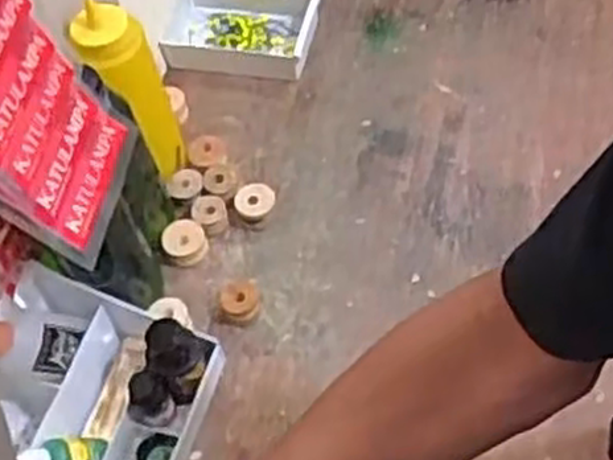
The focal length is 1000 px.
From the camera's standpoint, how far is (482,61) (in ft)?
3.040

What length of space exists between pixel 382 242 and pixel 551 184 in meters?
0.158

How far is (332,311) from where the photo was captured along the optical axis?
31.78 inches

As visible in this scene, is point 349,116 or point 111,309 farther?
point 349,116

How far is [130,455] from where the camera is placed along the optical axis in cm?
75.3

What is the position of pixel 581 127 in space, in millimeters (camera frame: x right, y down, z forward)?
(250, -93, 890)

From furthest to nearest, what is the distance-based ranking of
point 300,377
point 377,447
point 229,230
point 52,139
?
point 229,230
point 300,377
point 52,139
point 377,447

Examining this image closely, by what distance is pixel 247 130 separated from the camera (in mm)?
914

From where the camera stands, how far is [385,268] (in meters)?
0.824

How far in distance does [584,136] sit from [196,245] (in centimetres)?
35.9

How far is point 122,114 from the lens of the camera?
28.88 inches

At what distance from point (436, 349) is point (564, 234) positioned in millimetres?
92

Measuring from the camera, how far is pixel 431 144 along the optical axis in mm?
894

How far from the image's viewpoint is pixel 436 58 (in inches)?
36.51

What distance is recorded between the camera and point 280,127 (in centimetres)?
91.5

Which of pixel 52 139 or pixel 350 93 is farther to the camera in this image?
pixel 350 93

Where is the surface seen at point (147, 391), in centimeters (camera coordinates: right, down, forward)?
(-11.6, 11.8, 75.1)

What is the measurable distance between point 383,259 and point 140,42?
0.857ft

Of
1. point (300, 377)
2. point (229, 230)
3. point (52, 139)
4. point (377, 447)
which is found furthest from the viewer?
point (229, 230)

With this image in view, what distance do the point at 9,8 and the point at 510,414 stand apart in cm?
36.6

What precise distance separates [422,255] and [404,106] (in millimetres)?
157

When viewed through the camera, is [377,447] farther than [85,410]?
No

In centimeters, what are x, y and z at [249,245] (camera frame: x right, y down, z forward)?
(-4.8, 1.2, 84.5)
